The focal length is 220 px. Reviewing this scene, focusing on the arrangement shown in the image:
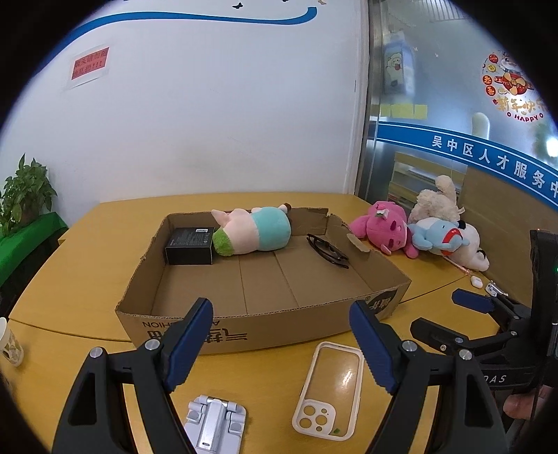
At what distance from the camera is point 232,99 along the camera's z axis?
2.472ft

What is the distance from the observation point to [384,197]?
39.63 inches

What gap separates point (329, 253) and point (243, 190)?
1.995ft

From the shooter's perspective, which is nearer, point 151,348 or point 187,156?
point 151,348

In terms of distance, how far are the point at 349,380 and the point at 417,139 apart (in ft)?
3.109

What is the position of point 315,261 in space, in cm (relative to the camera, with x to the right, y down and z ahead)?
(8.0, 4.7, 48.7)

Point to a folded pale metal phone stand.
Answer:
[215, 423]

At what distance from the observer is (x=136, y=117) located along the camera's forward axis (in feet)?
2.147

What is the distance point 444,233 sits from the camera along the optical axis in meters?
0.467

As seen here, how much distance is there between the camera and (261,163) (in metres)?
0.936

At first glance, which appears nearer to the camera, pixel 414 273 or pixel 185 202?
pixel 414 273

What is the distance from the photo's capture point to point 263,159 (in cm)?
92.9

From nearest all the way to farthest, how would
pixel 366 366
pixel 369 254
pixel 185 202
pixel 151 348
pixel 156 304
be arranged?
pixel 151 348, pixel 366 366, pixel 156 304, pixel 369 254, pixel 185 202

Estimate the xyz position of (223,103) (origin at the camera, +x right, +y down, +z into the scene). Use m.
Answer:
(-0.244, -0.584, 0.753)

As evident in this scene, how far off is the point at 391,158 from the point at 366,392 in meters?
1.025

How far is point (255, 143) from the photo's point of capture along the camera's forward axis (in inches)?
34.78

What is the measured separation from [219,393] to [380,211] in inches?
21.69

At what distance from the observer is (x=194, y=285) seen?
37.2 cm
